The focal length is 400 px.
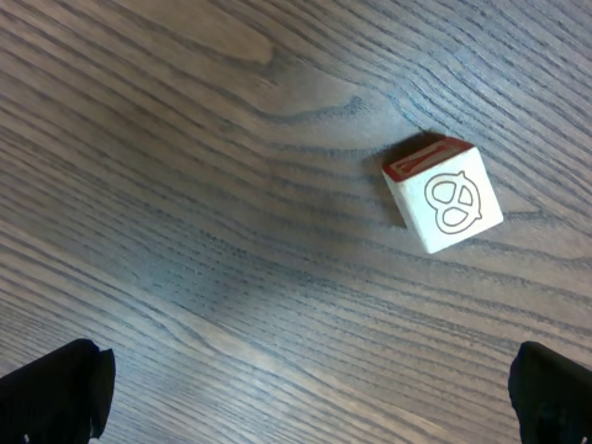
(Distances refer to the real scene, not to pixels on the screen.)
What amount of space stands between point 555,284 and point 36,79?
240 mm

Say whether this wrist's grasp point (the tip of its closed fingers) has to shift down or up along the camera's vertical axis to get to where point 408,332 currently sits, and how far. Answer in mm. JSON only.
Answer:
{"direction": "down", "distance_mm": 19}

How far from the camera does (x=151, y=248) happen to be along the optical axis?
0.588 feet

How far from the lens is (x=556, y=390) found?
0.238 feet

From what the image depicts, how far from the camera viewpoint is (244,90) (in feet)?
0.520

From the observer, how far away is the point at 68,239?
178mm

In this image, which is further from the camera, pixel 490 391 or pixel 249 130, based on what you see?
pixel 490 391

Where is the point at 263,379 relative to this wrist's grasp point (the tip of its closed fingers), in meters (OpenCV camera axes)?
(-0.016, 0.045, 0.105)

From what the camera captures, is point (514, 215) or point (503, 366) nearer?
point (514, 215)

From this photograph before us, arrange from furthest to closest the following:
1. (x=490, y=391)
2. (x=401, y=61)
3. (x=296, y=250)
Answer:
(x=490, y=391), (x=296, y=250), (x=401, y=61)

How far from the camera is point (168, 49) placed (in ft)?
0.507

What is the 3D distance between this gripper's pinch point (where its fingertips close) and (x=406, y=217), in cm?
7.9

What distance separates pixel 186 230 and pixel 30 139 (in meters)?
0.074

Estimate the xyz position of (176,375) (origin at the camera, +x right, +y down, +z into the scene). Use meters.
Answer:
(-0.060, 0.077, 0.200)

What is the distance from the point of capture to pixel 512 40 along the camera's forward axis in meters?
0.152

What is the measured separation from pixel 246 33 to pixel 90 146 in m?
0.079

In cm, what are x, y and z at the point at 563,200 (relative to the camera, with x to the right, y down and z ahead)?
(11.5, -0.9, 17.0)

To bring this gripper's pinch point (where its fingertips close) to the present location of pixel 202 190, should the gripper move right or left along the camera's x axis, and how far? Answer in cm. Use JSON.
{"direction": "left", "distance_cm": 3.9}

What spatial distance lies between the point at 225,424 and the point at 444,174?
167 millimetres

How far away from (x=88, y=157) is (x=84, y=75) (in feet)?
0.106

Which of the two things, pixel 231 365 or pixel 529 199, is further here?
pixel 231 365

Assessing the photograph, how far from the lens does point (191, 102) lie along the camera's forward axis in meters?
0.160

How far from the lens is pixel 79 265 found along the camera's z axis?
0.597 feet

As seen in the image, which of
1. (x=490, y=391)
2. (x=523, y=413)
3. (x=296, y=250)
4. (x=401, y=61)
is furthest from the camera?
(x=490, y=391)

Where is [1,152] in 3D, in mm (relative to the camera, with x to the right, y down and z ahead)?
(-123, -29, 167)

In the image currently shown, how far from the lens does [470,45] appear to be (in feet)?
0.500

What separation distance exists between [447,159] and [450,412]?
5.56 inches
